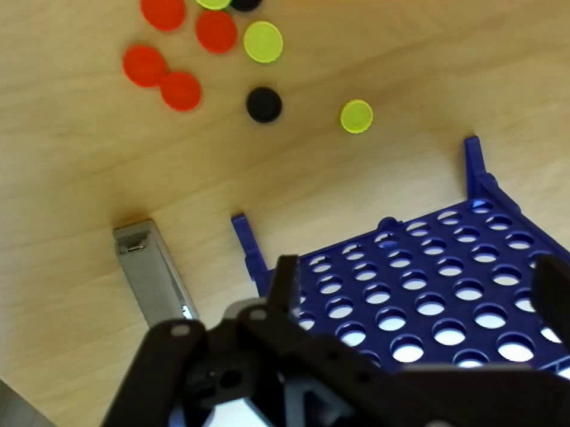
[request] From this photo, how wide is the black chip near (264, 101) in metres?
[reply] 0.031 m, roughly.
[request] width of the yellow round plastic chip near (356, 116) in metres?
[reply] About 0.033 m, judging by the image.
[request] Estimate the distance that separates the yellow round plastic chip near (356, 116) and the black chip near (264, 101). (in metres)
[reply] That's roughly 0.091 m.
